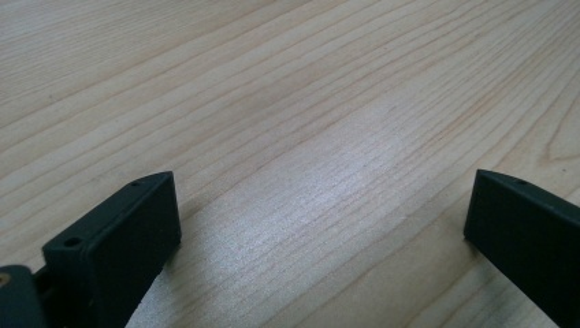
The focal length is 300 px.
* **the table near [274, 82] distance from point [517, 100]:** 12.1 cm
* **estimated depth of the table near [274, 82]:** 15.0 cm
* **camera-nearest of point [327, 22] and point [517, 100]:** point [517, 100]
